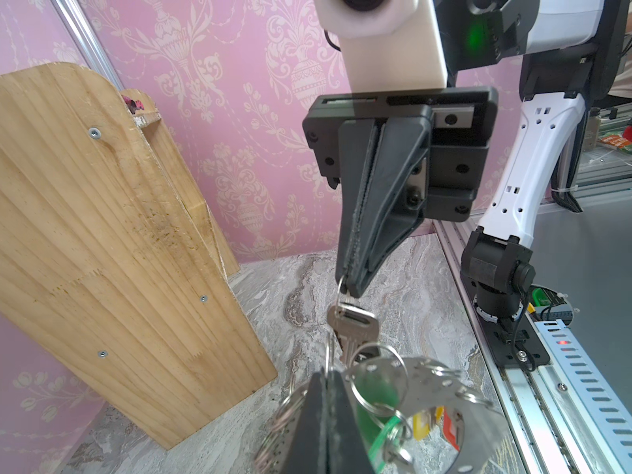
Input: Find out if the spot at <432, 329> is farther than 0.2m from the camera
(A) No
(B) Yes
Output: (B)
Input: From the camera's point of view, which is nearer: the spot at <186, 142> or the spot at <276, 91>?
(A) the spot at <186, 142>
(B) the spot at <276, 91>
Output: (B)
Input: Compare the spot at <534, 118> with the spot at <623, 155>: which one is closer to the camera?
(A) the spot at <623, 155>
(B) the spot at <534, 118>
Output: (B)
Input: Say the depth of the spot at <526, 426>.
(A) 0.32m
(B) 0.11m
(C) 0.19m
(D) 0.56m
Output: (A)
